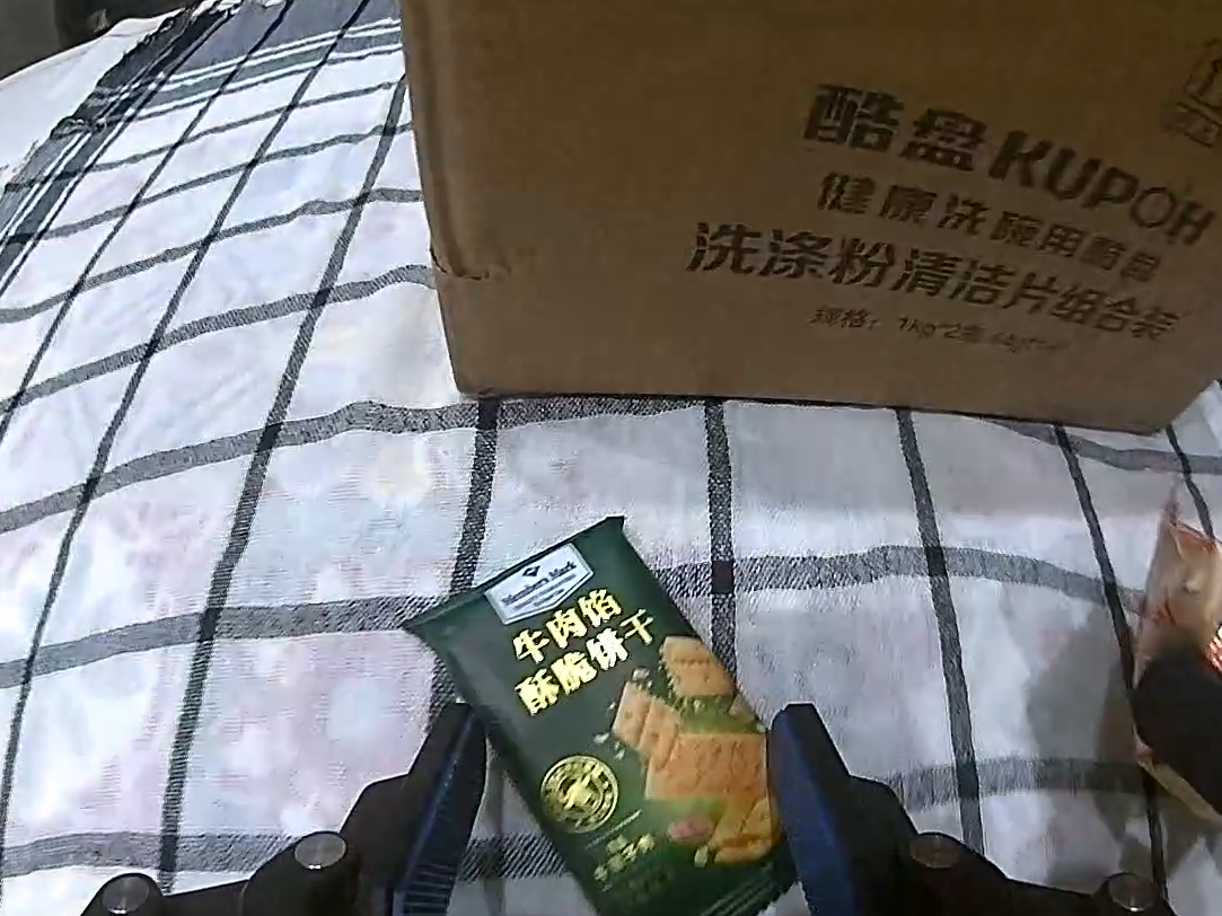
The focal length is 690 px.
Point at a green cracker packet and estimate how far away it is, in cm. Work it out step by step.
Pixel: (632, 742)
Endpoints: (532, 808), (731, 680)
Span in pixels = √((731 - 532)² + (808 - 680)²) = 237 px
Real span ≈ 4.6 cm
Distance from the camera = focal length · real span / span in pixels = 690 · 4.6 / 237 = 13.4 cm
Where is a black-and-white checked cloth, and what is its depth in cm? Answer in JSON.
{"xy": [156, 483], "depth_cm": 15.6}
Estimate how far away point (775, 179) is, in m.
0.112
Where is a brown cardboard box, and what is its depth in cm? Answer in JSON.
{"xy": [794, 86], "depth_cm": 9.3}
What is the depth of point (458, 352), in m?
0.155
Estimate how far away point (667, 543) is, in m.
0.158
